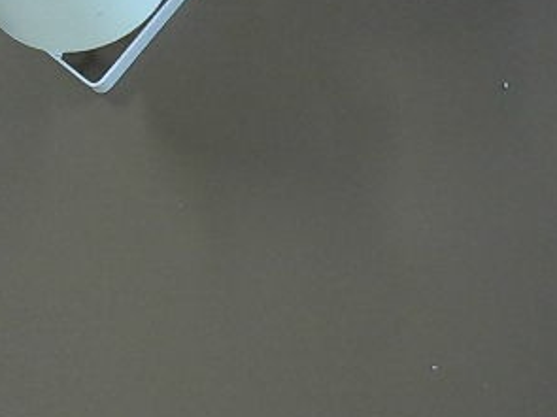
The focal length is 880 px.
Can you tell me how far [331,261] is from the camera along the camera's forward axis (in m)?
0.394

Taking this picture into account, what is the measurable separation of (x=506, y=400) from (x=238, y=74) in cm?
19.0

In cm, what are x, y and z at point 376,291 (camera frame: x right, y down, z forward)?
(4.4, 3.7, 39.2)

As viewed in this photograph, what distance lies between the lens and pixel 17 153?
0.403 m

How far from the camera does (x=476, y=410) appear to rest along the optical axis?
385 millimetres

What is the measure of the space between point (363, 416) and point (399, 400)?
0.057 feet

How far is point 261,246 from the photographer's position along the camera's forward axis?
39.6cm

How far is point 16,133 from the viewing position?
1.326 ft

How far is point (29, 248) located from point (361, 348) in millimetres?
156

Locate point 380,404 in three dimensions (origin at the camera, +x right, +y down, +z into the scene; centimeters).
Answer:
(4.5, 8.7, 38.7)

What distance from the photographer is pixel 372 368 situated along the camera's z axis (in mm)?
389

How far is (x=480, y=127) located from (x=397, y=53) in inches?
1.99

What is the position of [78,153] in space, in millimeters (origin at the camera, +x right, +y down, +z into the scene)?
(-91, -25, 402)

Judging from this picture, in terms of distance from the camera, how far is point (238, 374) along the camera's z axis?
390mm

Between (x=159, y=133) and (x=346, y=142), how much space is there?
85 mm

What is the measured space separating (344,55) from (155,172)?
10.1cm

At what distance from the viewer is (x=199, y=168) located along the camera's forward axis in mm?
400

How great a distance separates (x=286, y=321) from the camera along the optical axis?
392 millimetres
